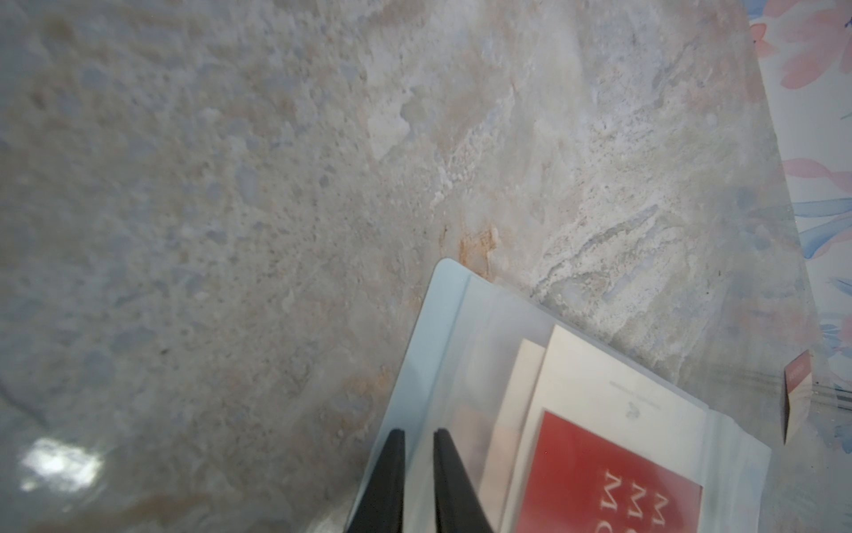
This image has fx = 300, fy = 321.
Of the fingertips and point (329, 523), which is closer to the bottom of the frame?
Point (329, 523)
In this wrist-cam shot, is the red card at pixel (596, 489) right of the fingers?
Yes
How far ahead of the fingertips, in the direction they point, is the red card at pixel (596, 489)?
0.5 in
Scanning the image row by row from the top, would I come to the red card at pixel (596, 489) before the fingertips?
No
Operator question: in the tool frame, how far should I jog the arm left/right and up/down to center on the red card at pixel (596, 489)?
Right: 3.0 in, down: 1.9 in
